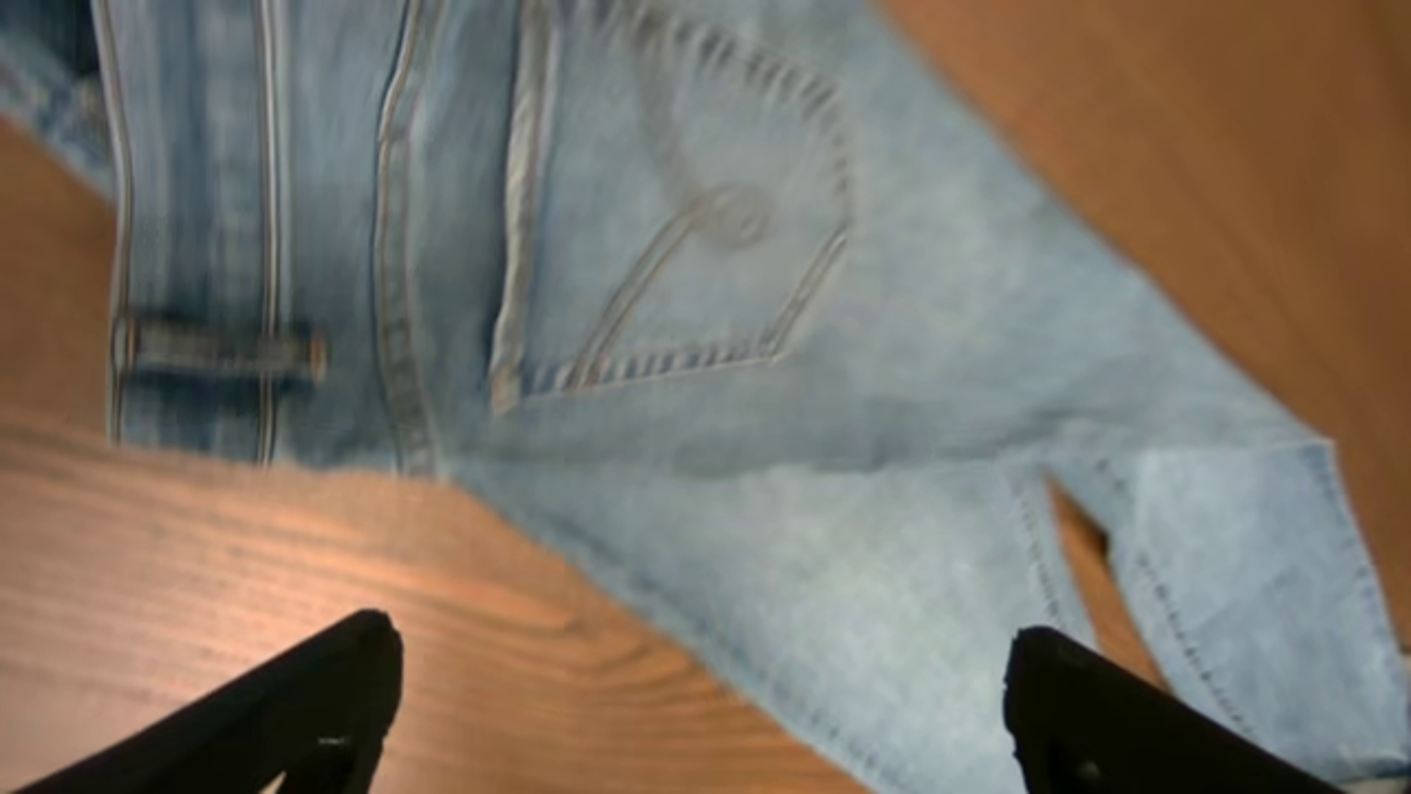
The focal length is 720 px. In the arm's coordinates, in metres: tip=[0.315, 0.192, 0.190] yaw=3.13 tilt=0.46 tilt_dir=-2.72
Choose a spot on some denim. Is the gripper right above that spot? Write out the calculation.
Denim: at (614, 261)
Where the gripper would land: (488, 357)
Offset right in the image ≈ 0.050 m
Offset up in the image ≈ 0.035 m
Image right, in the arm's axes = (cos(yaw), sin(yaw)) = (cos(3.13), sin(3.13)) = (-1.000, 0.012)
Image up, in the arm's axes = (-sin(yaw), cos(yaw)) = (-0.012, -1.000)
Move = offset right × image right + offset up × image up = 0.050 × (-1.000, 0.012) + 0.035 × (-0.012, -1.000) = (-0.050, -0.034) m
Target = tip + move = (0.315, 0.192) + (-0.050, -0.034) = (0.265, 0.158) m
Length of the move = √((-0.050)² + (-0.034)²) = 0.060 m
Lined up (within 0.02 m)? 0.060 ≥ 0.02, so no
